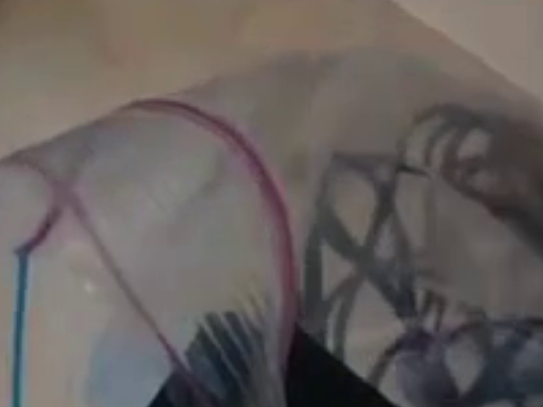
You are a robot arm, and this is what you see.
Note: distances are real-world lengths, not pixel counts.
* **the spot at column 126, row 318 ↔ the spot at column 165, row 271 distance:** 1.2 inches
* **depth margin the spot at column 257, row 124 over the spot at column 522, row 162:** 2.5 inches
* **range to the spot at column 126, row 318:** 15.0 inches
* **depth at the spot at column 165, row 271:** 14.5 inches
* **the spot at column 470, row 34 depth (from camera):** 11.8 inches
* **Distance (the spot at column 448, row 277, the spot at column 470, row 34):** 3.2 inches
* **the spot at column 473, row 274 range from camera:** 11.1 inches
